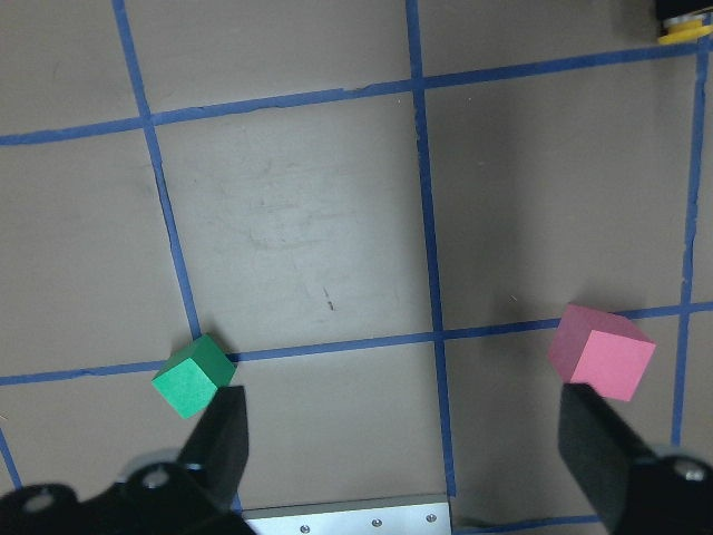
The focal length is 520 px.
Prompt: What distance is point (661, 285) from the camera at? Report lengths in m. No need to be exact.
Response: approximately 0.50 m

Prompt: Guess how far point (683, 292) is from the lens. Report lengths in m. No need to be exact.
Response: approximately 0.50 m

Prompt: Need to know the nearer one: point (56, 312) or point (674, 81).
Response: point (674, 81)

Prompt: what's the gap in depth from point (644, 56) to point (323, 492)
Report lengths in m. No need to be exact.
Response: approximately 0.14 m

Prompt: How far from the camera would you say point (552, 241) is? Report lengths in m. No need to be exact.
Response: approximately 0.49 m

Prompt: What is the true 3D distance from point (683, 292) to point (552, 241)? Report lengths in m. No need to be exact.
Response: approximately 0.14 m

